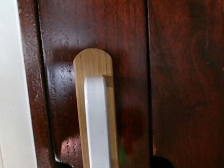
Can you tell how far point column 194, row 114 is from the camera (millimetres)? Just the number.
177
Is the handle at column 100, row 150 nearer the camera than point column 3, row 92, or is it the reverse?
handle at column 100, row 150
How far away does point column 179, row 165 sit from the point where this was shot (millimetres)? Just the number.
182
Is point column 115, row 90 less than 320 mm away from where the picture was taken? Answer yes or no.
yes
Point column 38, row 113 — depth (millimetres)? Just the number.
169
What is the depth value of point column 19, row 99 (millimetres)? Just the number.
169
